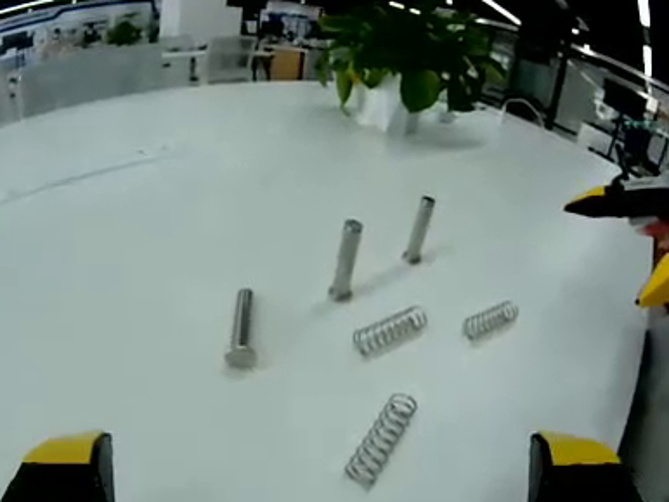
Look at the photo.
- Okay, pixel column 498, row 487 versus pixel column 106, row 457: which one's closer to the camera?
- Pixel column 106, row 457
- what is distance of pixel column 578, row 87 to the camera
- Around 4.251 m
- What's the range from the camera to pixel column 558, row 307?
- Around 0.295 m
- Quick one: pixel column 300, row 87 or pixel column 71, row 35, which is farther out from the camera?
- Pixel column 71, row 35
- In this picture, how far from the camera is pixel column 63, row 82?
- Around 0.724 m
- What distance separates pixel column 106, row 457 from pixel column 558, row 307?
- Around 0.351 m
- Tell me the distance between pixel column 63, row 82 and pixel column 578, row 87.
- Around 6.015 m
